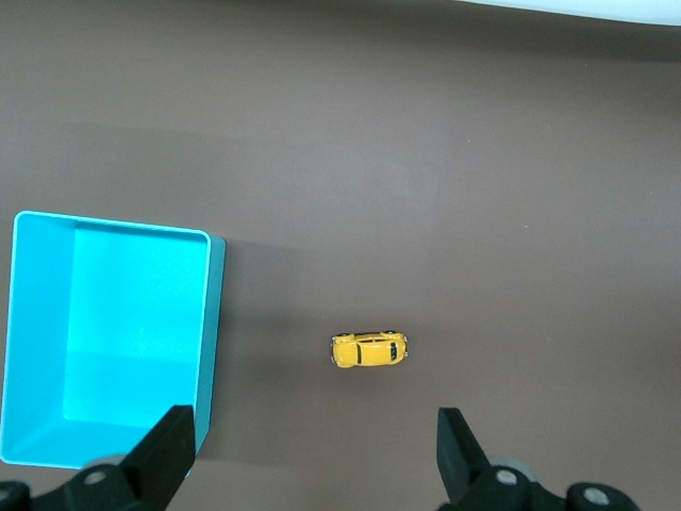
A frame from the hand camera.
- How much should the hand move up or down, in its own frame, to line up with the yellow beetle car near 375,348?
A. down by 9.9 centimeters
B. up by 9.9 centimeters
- A
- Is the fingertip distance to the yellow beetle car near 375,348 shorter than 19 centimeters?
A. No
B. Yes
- A
